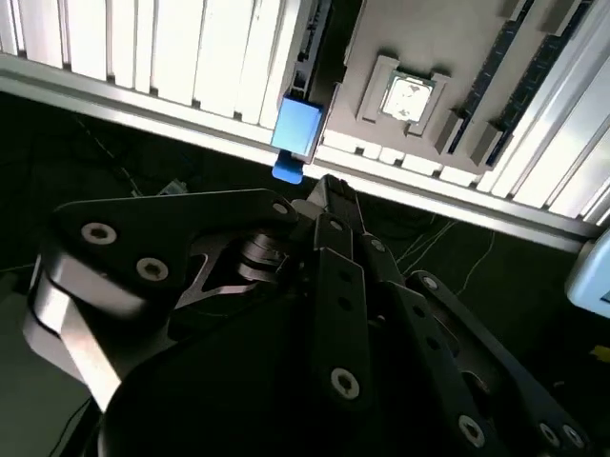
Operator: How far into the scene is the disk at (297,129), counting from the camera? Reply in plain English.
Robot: The disk at (297,129) sits about 19.1cm away.
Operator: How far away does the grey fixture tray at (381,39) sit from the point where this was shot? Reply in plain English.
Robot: I'd estimate 29.9cm.
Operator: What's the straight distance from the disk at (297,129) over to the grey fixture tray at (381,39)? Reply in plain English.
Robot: That's roughly 16.2cm.
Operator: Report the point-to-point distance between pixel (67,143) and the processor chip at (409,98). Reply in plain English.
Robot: Just about 131.3cm.
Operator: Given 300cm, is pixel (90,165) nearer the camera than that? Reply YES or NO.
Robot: YES
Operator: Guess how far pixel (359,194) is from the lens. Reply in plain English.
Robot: 130.5cm, roughly.
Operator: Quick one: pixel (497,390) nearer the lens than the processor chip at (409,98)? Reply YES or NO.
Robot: YES
